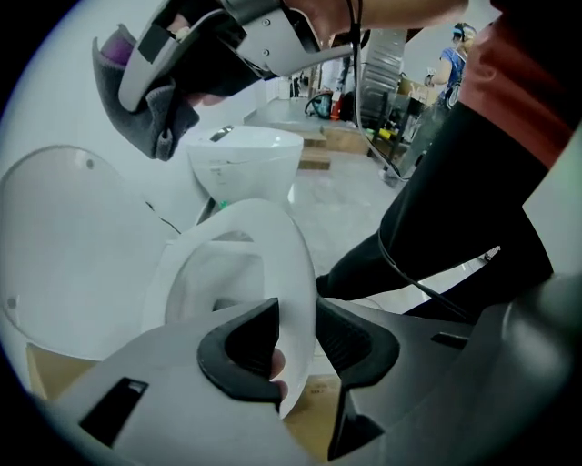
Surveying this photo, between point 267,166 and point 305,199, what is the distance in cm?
40.8

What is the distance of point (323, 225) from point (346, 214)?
205 mm

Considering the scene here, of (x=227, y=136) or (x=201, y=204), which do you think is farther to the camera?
(x=201, y=204)

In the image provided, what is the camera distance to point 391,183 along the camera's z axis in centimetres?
111.5

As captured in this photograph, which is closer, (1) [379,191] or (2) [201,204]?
(2) [201,204]

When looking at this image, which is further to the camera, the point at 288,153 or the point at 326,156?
the point at 326,156

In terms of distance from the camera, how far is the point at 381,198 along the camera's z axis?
1.02 meters

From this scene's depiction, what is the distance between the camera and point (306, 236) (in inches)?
31.43

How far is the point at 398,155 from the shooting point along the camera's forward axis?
119.3 centimetres

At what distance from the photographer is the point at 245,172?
0.64 metres

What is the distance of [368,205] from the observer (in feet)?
3.16

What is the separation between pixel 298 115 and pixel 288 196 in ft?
4.85

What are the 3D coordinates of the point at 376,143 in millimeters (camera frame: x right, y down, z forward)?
(974, -1027, 1295)

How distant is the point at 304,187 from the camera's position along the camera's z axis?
105.9cm

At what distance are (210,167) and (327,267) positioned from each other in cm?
80.0

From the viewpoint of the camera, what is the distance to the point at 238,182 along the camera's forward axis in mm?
687

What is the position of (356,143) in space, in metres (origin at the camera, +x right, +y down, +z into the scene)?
(0.740, -1.040, 1.378)

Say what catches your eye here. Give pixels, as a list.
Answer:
- seat [259,240]
- round lid [64,246]
